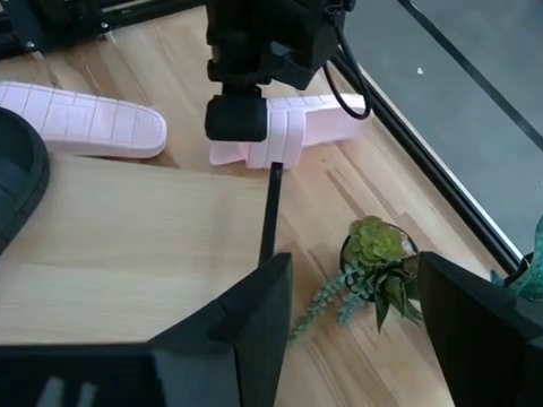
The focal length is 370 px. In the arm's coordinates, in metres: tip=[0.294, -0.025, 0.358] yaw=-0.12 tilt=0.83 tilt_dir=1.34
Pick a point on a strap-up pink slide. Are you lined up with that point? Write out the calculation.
Strap-up pink slide: at (309, 120)
Where the gripper would land if it went straight down: (302, 344)
Offset right in the picture ≈ 0.005 m
Offset up in the picture ≈ 0.315 m
Picture right, in the arm's axes = (cos(yaw), sin(yaw)) = (cos(-0.12), sin(-0.12)) = (0.993, -0.120)
Picture up, in the arm's axes = (-sin(yaw), cos(yaw)) = (0.120, 0.993)
Move = offset right · picture right + offset up · picture up = 0.005 · (0.993, -0.120) + 0.315 · (0.120, 0.993) = (0.043, 0.312) m
Goal = tip + move = (0.294, -0.025) + (0.043, 0.312) = (0.337, 0.287) m
Length of the move = √(0.043² + 0.312²) = 0.315 m
Lined up (within 0.02 m)? 0.315 ≥ 0.02, so no
